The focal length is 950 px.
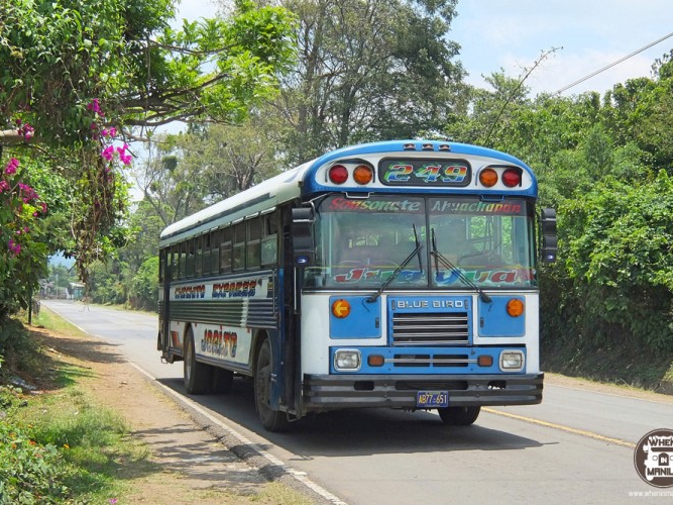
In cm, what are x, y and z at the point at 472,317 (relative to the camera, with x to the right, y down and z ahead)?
(153, 73, 1069)

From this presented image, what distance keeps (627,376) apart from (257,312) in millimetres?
12718

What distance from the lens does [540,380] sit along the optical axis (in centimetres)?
1097

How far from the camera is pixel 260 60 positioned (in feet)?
41.2

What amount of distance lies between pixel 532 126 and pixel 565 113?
481 cm

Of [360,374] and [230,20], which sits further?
[230,20]

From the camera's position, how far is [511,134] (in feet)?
115

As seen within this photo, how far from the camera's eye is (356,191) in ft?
35.2

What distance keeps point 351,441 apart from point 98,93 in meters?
5.20

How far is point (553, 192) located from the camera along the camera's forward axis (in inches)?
1034

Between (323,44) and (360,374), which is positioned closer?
(360,374)

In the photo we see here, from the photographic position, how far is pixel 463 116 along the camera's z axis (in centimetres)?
4323

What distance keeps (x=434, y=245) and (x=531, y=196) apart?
1.41 m

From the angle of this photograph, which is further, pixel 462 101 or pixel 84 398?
pixel 462 101

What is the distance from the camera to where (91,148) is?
9.01 m

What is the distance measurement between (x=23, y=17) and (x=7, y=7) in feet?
0.71

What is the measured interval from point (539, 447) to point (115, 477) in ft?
15.4

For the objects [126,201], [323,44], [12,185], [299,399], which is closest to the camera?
[12,185]

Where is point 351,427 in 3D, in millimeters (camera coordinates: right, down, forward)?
(204, 2359, 12821)

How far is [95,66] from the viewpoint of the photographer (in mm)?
8611

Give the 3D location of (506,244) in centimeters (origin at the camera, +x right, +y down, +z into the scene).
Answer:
(196, -9, 1101)

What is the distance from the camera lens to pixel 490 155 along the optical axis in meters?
11.1

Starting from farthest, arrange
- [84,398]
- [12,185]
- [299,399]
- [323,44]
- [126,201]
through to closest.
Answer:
[323,44] → [126,201] → [84,398] → [299,399] → [12,185]
